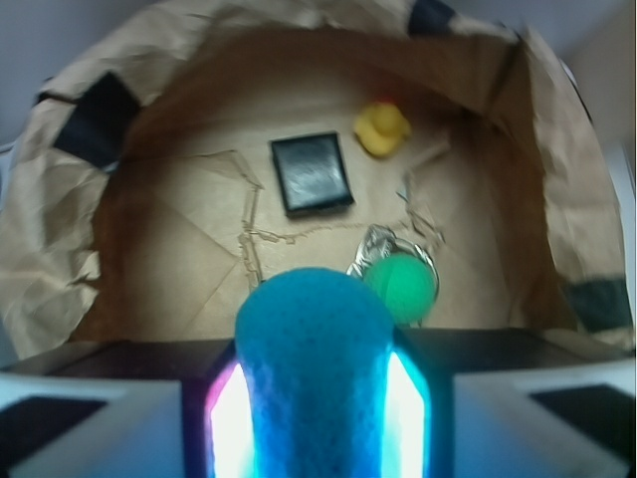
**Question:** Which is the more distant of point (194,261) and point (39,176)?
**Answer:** Point (194,261)

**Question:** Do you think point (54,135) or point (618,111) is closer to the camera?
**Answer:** Point (54,135)

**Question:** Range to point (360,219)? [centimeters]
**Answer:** 22.8 cm

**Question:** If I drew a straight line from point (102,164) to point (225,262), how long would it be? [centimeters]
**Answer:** 10.0 cm

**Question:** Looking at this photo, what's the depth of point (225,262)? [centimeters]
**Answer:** 22.3 cm

